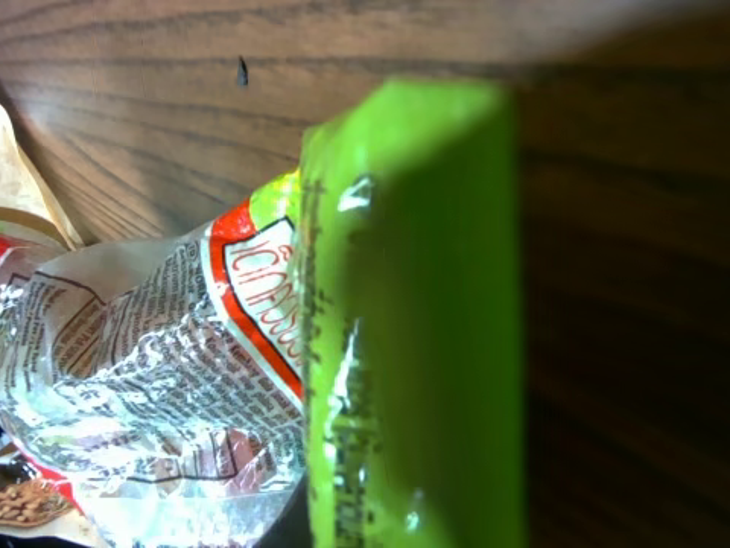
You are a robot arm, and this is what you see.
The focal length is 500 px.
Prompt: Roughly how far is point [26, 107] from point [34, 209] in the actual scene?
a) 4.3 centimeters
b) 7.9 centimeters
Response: a)

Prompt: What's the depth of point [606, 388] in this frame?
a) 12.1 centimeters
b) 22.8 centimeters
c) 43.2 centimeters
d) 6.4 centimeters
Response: d)

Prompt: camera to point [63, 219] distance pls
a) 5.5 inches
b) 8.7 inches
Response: b)

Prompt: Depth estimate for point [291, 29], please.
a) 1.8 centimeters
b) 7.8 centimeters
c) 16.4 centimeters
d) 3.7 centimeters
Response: b)

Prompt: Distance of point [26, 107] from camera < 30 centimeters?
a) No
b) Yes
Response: b)

